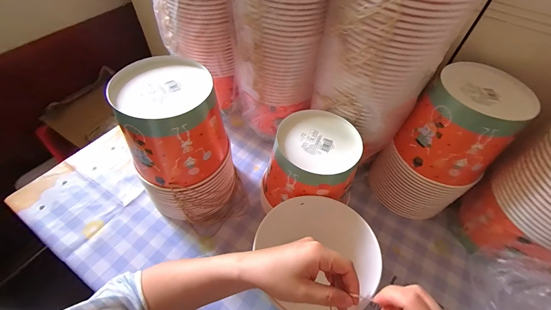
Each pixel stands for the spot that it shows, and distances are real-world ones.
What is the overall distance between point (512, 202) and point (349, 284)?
30.0cm

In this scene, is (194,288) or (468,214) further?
(468,214)

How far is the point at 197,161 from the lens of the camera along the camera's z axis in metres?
0.382

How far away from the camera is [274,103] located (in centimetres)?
50.3

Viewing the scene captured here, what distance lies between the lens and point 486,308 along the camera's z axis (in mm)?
421

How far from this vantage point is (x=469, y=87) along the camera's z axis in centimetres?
38.6

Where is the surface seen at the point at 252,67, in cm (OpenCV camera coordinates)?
(-4.1, -15.3, 45.5)

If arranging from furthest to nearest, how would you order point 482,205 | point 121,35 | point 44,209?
point 121,35 > point 44,209 > point 482,205

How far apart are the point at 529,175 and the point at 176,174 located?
0.491 m

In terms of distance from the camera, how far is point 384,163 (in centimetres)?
53.3

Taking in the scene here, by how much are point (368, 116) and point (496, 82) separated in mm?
198

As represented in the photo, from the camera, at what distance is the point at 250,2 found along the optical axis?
0.375 m

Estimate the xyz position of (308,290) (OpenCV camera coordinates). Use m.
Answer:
(0.032, 0.132, 0.254)

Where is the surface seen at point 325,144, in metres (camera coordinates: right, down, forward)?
(0.078, -0.016, 0.406)

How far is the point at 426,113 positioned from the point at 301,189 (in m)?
0.225

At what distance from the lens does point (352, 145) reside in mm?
402

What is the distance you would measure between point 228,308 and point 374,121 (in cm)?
37.1

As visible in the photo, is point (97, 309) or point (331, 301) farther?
point (97, 309)

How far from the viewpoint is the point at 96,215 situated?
486 millimetres

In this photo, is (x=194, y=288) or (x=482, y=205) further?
(x=482, y=205)

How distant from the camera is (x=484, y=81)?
1.293ft

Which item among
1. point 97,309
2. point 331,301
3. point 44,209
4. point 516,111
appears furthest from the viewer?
point 44,209

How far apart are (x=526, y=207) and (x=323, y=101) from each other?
1.072 feet
